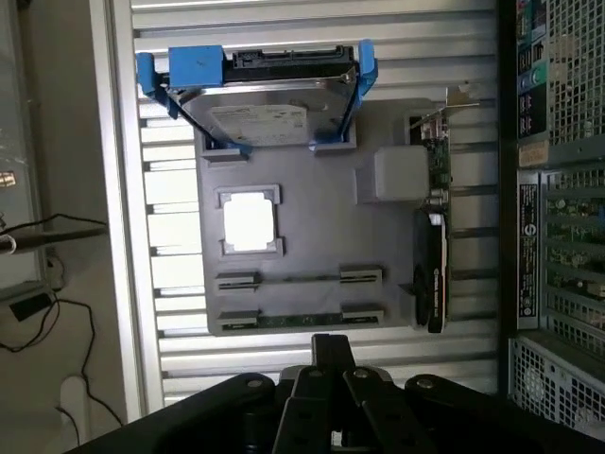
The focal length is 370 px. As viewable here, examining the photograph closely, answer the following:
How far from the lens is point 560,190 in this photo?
0.985 ft

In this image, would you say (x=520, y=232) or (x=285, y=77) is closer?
(x=285, y=77)

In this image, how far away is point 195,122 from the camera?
0.251 metres

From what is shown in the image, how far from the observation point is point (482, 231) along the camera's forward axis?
347mm

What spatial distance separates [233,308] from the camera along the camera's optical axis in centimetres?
34.4

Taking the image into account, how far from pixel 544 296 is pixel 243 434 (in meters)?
0.322

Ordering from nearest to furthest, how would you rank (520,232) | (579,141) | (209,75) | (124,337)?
(209,75) → (579,141) → (520,232) → (124,337)

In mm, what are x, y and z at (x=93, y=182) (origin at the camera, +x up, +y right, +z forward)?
(156, -660, 1168)

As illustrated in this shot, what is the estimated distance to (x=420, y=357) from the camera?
35.5cm

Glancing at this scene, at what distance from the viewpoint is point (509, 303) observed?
1.093 ft

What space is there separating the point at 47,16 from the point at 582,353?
1512mm

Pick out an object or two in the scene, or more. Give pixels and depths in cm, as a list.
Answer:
- ram (298, 320): 33.9 cm
- PC case (559, 188): 30.2 cm
- green expansion card (439, 165): 26.7 cm
- hard drive (261, 118): 23.8 cm
- square pale chip (251, 221): 32.5 cm
- grey holder tray (312, 218): 33.8 cm

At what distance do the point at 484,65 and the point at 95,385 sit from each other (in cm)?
144.3

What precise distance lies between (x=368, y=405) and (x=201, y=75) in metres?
0.163

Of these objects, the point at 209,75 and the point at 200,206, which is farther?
the point at 200,206

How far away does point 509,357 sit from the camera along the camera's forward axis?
0.340 m

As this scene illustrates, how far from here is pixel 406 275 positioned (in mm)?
339

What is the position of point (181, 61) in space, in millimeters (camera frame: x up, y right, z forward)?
(83, -59, 180)
